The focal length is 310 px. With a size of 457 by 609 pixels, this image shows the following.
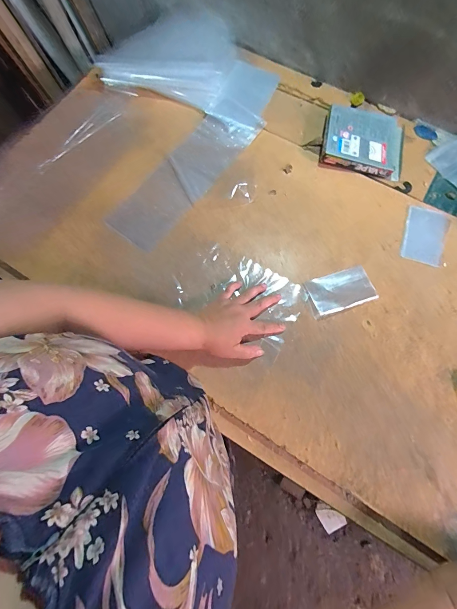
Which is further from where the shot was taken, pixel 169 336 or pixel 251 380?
pixel 251 380

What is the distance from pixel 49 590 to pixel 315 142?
69.5cm

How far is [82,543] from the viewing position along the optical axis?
18.5 cm

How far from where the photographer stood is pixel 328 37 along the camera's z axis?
58.3 cm

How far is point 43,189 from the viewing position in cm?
56.5

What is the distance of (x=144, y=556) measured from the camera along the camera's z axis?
7.66 inches

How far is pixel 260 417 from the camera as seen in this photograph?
489mm

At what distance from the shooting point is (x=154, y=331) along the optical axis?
0.40 m

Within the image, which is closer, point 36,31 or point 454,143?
point 454,143

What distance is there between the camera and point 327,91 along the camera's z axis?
659mm

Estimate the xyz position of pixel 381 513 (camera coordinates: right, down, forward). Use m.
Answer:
(0.205, 0.273, 0.459)

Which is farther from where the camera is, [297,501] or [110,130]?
[297,501]

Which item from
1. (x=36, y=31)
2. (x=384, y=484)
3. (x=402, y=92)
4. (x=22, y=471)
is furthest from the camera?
(x=36, y=31)

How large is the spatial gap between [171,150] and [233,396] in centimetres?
48.9

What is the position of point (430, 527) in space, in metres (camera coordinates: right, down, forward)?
(0.264, 0.286, 0.453)

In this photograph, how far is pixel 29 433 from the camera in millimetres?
201

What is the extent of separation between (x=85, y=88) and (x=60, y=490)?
2.494 feet

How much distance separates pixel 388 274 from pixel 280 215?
8.52 inches

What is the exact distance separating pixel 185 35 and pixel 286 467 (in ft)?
2.73

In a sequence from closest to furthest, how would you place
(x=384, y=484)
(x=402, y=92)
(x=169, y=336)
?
(x=169, y=336) → (x=384, y=484) → (x=402, y=92)

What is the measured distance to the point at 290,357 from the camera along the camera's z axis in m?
0.51

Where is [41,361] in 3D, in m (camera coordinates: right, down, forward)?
(-0.137, 0.039, 0.232)

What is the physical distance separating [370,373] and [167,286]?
1.163 feet
